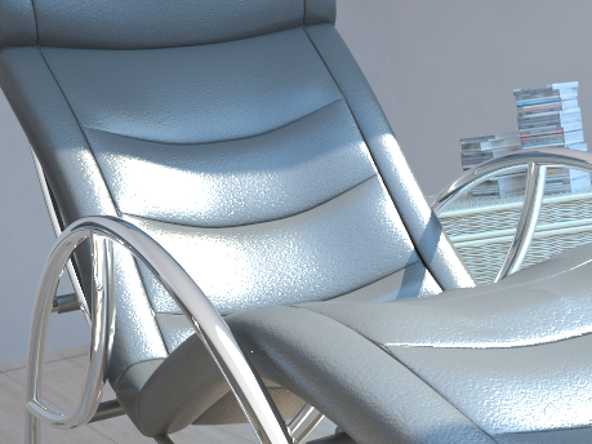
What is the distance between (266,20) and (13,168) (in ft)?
7.96

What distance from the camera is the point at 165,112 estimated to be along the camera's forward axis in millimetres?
2233

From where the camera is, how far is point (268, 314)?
4.20ft

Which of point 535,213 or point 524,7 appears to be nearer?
point 535,213

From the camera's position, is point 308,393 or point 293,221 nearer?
point 308,393

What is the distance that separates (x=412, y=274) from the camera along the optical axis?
2.10 m

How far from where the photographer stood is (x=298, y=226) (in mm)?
2148

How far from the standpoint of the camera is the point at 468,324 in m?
1.27

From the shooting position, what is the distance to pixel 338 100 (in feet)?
7.64

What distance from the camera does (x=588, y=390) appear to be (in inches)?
44.7

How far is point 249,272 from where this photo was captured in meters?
2.05

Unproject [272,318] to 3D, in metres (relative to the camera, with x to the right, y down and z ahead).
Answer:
(-0.02, 0.11, 1.26)

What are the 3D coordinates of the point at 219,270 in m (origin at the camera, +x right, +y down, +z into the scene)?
(-0.13, 0.09, 2.03)

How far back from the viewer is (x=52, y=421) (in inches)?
82.6

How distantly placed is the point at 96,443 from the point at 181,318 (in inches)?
53.3

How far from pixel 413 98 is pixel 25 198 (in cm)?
171

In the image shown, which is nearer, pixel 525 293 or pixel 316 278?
pixel 525 293

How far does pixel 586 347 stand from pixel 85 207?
3.40 ft

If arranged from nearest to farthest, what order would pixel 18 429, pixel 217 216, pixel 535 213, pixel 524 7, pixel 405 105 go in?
1. pixel 535 213
2. pixel 217 216
3. pixel 18 429
4. pixel 524 7
5. pixel 405 105

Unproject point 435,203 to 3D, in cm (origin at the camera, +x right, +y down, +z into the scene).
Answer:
(28, -4, 225)

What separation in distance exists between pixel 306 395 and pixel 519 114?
2044 millimetres

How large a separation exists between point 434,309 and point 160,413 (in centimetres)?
52

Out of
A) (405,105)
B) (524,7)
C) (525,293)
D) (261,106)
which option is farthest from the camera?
(405,105)
